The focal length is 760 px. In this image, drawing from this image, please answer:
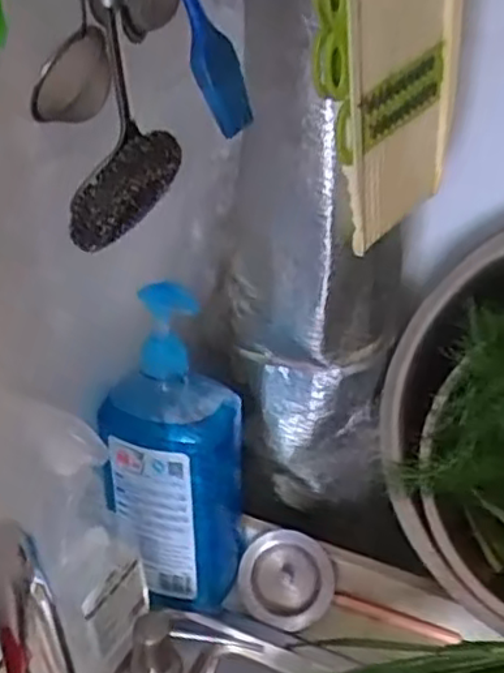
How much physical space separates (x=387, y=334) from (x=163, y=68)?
0.928 ft

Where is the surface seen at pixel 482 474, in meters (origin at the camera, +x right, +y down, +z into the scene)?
(0.182, 0.113, 0.618)

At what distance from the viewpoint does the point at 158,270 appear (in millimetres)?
652

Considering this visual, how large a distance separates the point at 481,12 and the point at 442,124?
0.430 ft

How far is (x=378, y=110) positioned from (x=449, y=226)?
41.2cm

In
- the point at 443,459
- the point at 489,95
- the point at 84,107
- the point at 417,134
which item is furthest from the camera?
the point at 489,95

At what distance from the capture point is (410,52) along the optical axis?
643 mm

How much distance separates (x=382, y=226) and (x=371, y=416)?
0.598 ft

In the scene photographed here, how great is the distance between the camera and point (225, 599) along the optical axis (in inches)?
26.02

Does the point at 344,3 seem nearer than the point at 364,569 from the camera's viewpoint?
Yes

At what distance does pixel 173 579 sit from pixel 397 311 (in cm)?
29.7

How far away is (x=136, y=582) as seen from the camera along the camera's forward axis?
619 mm

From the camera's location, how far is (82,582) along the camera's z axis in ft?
2.044

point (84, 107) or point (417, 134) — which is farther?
point (417, 134)

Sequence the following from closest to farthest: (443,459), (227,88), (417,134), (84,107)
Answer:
(227,88) → (84,107) → (417,134) → (443,459)

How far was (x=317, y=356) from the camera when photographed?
0.633 m

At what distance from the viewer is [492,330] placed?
1.961 feet

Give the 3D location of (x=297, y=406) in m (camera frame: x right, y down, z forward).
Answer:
(0.038, 0.063, 0.662)

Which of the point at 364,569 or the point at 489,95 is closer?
the point at 364,569

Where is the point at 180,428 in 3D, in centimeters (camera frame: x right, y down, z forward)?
(-5.5, 7.1, 56.2)

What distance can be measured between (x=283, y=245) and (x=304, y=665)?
0.348 metres

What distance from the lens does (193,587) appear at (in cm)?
62.7

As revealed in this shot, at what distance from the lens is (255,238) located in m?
0.616
